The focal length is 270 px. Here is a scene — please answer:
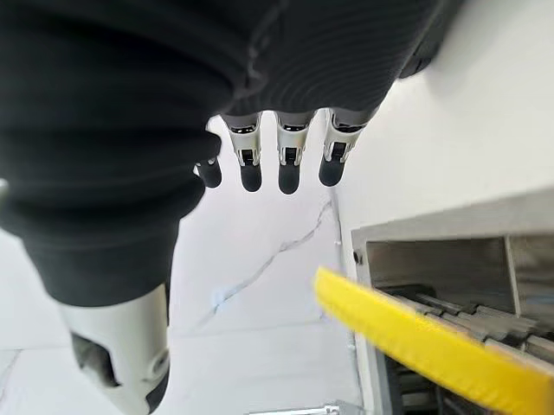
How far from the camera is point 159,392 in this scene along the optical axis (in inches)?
3.29

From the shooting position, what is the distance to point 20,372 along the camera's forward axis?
21.82 inches

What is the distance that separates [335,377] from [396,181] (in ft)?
1.35

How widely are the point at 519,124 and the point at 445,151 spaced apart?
0.07 meters

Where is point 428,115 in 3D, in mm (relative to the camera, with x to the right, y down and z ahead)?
(143, -93, 233)

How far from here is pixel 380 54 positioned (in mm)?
67

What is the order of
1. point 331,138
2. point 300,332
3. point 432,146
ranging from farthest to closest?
point 300,332 > point 432,146 > point 331,138

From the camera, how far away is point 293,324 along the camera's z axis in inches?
21.25

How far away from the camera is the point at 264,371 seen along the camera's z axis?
53.9 cm

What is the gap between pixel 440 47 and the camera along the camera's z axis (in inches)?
8.13

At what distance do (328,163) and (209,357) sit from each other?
511 mm

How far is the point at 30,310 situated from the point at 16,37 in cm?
72.5

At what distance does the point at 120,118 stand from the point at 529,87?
0.636ft

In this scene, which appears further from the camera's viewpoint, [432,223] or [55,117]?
[432,223]

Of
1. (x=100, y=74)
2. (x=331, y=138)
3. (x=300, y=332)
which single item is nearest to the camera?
(x=100, y=74)

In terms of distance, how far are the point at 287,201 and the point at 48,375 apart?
2.006 ft

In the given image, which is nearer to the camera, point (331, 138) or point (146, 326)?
point (146, 326)

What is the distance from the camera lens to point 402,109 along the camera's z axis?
27.8cm

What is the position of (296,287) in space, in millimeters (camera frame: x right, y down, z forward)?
(66, 132, 544)

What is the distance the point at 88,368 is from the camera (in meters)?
0.07

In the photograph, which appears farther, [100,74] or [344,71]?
[344,71]

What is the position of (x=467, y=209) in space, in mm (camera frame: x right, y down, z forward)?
(149, -9, 198)

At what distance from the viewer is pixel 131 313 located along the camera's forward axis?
64 mm
